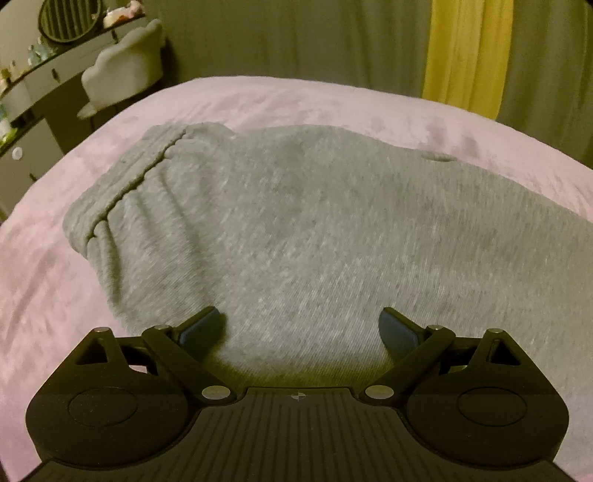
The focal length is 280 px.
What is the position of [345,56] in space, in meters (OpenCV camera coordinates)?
(0.198, -0.766, 0.940)

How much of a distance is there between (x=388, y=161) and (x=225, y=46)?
132.0cm

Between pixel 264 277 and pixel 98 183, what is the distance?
160mm

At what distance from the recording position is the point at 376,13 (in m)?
0.742

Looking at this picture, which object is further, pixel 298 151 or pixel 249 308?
pixel 298 151

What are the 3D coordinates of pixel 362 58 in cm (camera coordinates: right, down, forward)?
(26.3, -74.5, 91.9)

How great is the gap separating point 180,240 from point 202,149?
0.277ft

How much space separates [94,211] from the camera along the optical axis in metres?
0.157

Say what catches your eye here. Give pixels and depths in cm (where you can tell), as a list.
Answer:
- pink bedspread (45,267)
- pale chair (122,78): 90.6 cm

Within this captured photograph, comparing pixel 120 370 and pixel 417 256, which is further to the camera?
pixel 417 256

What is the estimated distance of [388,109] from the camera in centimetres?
33.7

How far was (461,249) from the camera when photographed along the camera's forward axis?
0.536 feet

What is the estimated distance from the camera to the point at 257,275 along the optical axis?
0.542 feet

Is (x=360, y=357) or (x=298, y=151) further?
(x=298, y=151)

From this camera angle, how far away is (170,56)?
1.190 metres

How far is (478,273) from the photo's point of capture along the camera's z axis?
6.00 inches

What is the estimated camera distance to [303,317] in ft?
0.480

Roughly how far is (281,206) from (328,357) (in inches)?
4.22
